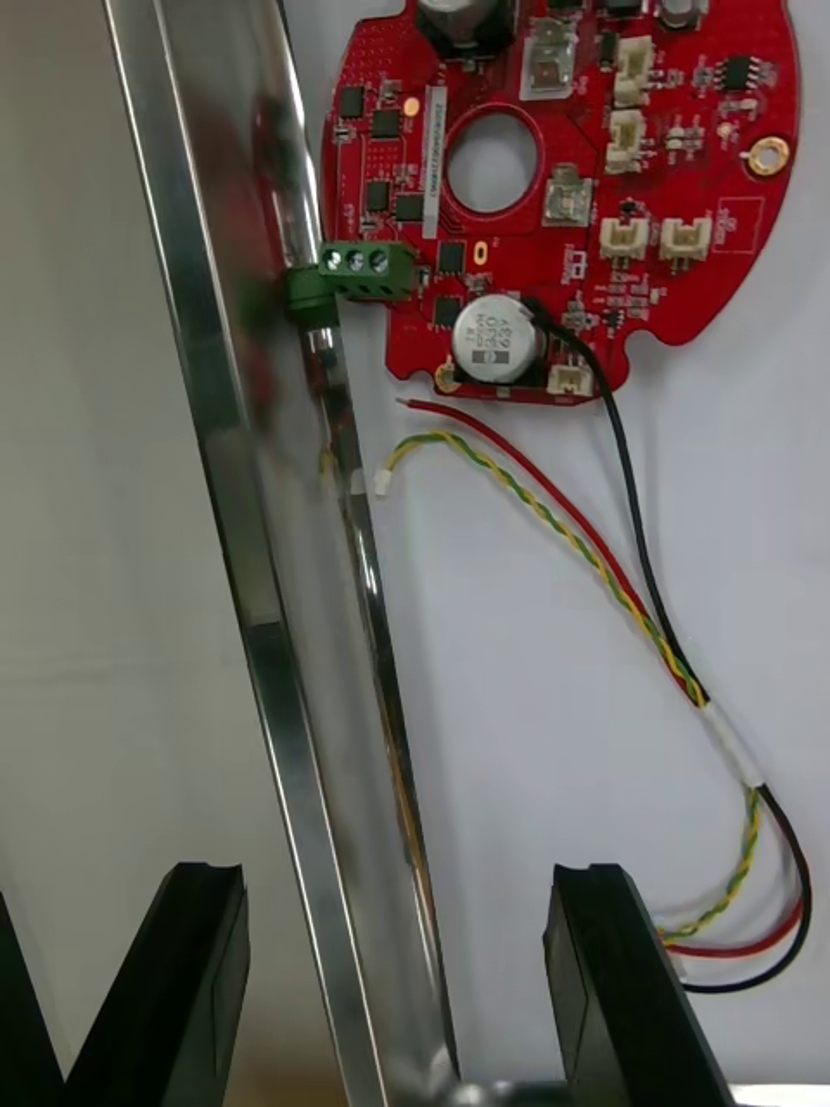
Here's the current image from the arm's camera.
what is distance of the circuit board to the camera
~0.125 metres
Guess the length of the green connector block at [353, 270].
~0.019 metres
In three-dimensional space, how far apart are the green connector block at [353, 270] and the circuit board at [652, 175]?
~0.058 metres
